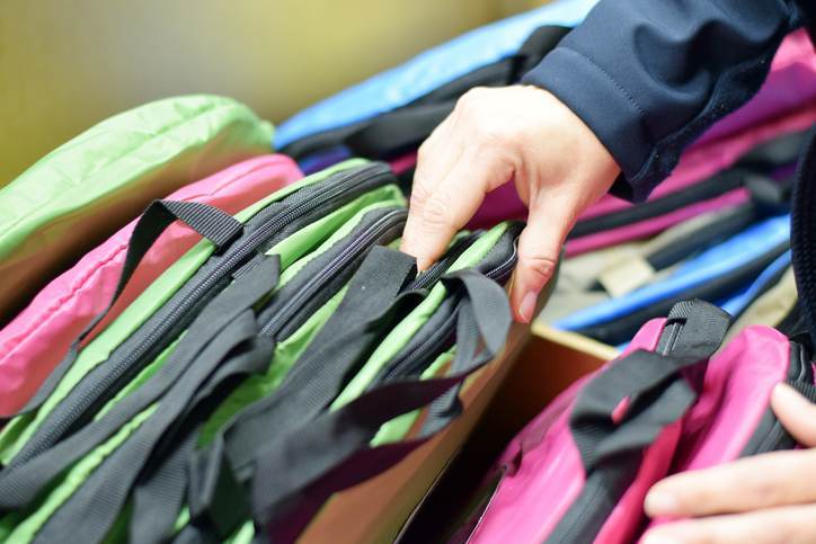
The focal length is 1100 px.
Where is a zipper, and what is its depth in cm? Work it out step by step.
Pixel: (193, 299)
Edges: (17, 461), (379, 163)
Size in the image = √((379 - 17)² + (461 - 163)²) = 469 px
Real size ≈ 26.9 cm
Depth = focal length × real size / size in the image = 1100 × 26.9 / 469 = 63.1 cm
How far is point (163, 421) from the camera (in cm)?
56.8
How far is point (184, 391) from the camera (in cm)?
57.8
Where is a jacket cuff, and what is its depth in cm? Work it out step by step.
Pixel: (600, 113)
Edges: (553, 50), (655, 185)
Size in the image = √((655 - 553)² + (185 - 50)²) = 169 px
Real size ≈ 11.1 cm
Depth = focal length × real size / size in the image = 1100 × 11.1 / 169 = 72.2 cm
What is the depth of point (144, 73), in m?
0.881
